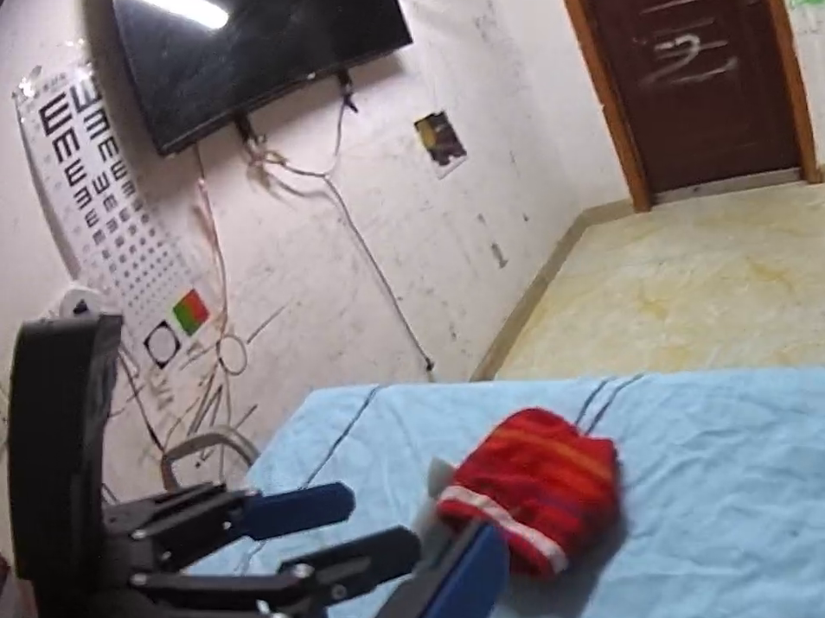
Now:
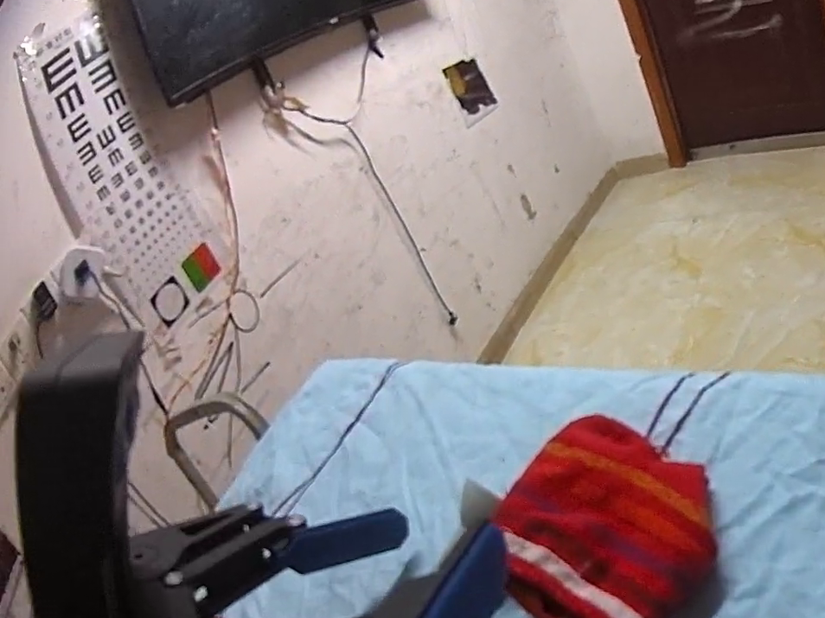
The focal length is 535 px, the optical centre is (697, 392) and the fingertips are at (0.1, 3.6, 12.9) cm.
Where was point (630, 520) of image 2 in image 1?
[552, 478]
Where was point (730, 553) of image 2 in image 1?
[631, 503]
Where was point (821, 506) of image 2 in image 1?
[704, 466]
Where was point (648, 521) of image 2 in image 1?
[566, 478]
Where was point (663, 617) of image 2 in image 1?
[577, 550]
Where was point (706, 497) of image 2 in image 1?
[613, 463]
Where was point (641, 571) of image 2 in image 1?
[559, 514]
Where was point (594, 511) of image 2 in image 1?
[526, 473]
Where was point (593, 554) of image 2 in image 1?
[523, 502]
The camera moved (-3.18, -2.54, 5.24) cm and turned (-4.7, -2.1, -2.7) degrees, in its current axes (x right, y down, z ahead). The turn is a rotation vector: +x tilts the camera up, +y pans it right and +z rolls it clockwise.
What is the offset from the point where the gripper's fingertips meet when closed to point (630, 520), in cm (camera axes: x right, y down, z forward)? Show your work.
Match in image 1: (552, 478)
Lens distortion: small
Without the rotation = (552, 478) rotated by (4.7, 2.1, 2.7) degrees = (571, 427)
Disparity in y = 427 - 520 = -93 px
Pixels from centre = 427 - 392 = 35 px
Depth = (focal length * move down - pixels from centre * move ahead) / disparity = (535 * (-2.54) - 35 * 5.24) / (-93) = (-1358.9 - 183.4) / (-93) = -1542.3 / (-93) = 16.6 cm
Right of the camera = (x - centre x) * depth / focal length = (630 - 697) * 16.6 / 535 = -2.1 cm
Down from the camera = (y - centre y) * depth / focal length = (520 - 392) * 16.6 / 535 = 4.0 cm
From the fingertips = (right, down, depth) - fingertips = (-2.1, 4.0, 16.6) - (0.1, 3.6, 12.9) = (-2.2, 0.4, 3.7) cm
Between the fingers? no
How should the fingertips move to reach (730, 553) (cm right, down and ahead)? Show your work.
Match in image 1: (631, 503)
Lens distortion: small
Without the rotation = (631, 503) rotated by (4.7, 2.1, 2.7) degrees = (648, 455)
Disparity in y = 455 - 553 = -98 px
Pixels from centre = 455 - 392 = 63 px
Depth = (focal length * move down - pixels from centre * move ahead) / disparity = (535 * (-2.54) - 63 * 5.24) / (-98) = (-1358.9 - 330.12) / (-98) = -1689.02 / (-98) = 17.2 cm
Right of the camera: about 1.1 cm
Down from the camera: about 5.4 cm
From the fingertips = (right, down, depth) - fingertips = (1.1, 5.4, 17.2) - (0.1, 3.6, 12.9) = (1.0, 1.8, 4.3) cm
Between the fingers? no
